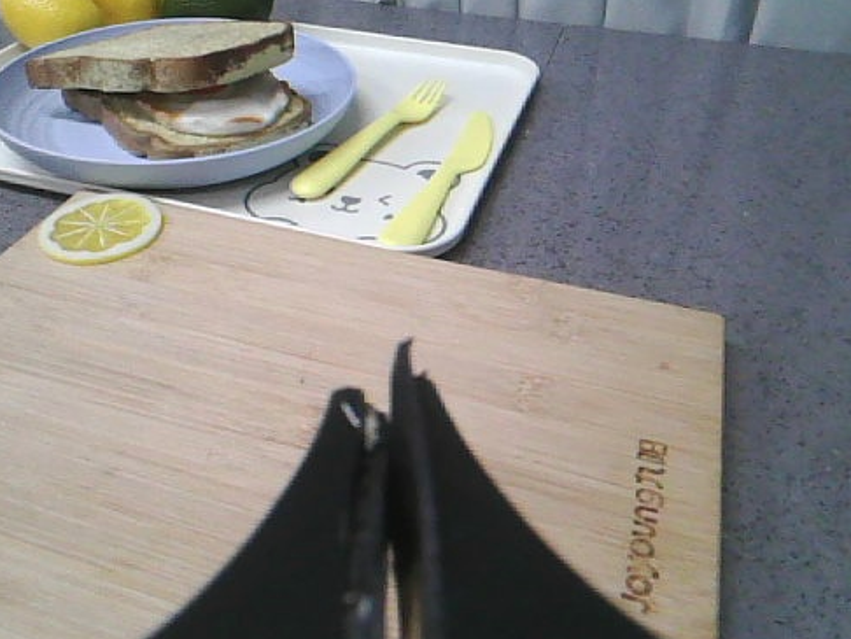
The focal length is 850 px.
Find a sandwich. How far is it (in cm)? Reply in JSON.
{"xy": [177, 90], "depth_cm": 47.3}
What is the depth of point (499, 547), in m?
0.08
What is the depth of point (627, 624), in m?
0.06
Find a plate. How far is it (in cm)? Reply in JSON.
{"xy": [30, 119], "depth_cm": 53.0}
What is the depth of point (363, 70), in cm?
62.1
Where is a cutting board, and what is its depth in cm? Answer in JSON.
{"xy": [46, 471], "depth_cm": 30.9}
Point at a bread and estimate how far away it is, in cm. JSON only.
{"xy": [193, 55], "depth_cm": 47.0}
